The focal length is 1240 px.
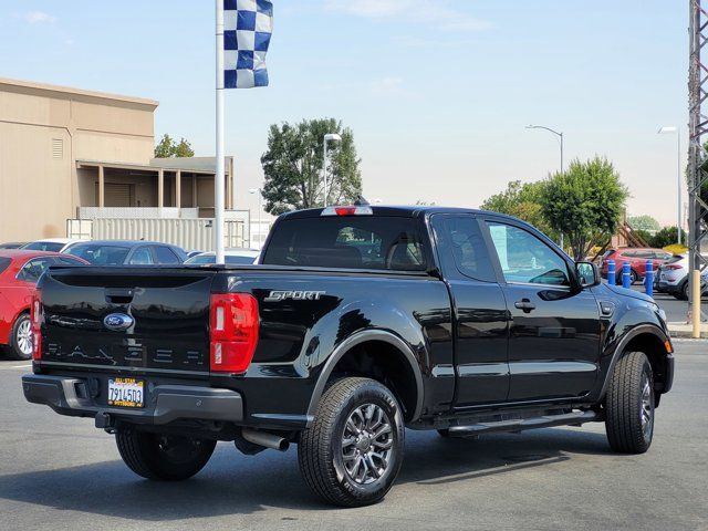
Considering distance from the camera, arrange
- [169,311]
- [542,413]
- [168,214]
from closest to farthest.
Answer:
1. [169,311]
2. [542,413]
3. [168,214]

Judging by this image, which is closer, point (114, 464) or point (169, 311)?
point (169, 311)

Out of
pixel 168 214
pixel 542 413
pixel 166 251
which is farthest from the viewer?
pixel 168 214

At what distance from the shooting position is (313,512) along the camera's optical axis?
23.8 ft

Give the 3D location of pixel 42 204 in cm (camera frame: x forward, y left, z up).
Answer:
(6253, 1573, 310)

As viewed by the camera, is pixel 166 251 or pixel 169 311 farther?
pixel 166 251

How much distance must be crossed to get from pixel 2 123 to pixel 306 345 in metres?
56.2

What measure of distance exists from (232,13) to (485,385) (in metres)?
14.3

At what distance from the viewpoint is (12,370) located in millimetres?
16203

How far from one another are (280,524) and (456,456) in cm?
291

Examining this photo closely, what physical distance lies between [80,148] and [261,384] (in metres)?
59.4

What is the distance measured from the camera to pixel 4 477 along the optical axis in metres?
8.38

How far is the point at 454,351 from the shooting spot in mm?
8047

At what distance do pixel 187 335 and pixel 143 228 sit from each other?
40226 millimetres

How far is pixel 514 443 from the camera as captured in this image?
1027cm

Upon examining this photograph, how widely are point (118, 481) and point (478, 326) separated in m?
2.62

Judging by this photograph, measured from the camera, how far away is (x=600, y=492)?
798 centimetres

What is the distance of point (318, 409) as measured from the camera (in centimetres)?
710

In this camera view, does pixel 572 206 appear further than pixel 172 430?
Yes

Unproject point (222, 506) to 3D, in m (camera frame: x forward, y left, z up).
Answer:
(7.44, 0.79, -1.45)

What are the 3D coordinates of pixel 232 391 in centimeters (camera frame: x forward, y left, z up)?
(680, 67, -69)

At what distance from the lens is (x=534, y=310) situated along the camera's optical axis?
873 cm

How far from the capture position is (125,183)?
68.5m
